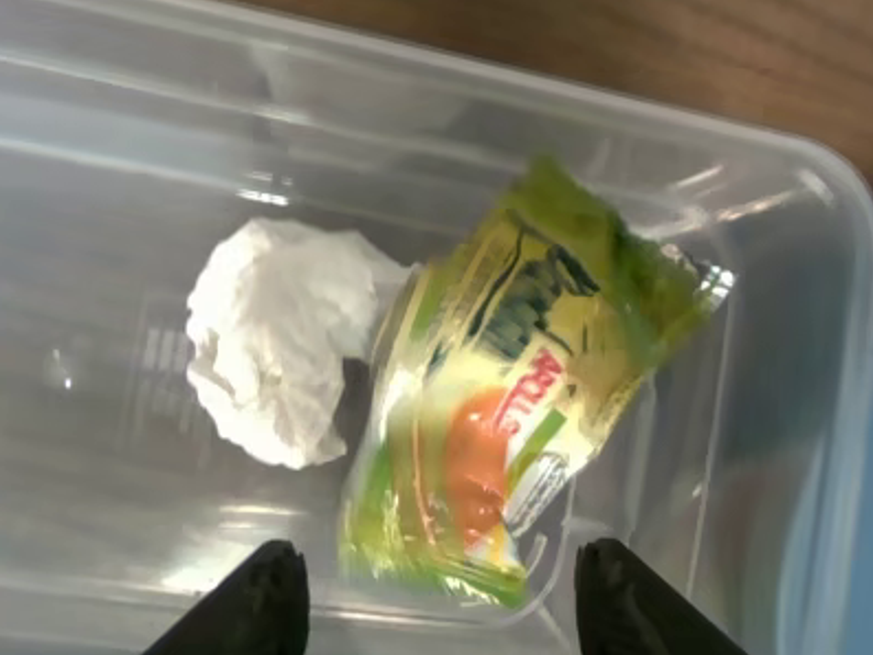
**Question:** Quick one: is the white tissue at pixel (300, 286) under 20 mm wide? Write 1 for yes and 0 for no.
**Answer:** 0

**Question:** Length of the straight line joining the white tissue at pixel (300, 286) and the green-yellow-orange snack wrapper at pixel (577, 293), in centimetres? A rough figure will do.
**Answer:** roughly 7 cm

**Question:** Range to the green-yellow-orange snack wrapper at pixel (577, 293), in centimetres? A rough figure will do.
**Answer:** roughly 16 cm

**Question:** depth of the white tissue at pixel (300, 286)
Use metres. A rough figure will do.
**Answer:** roughly 0.17 m

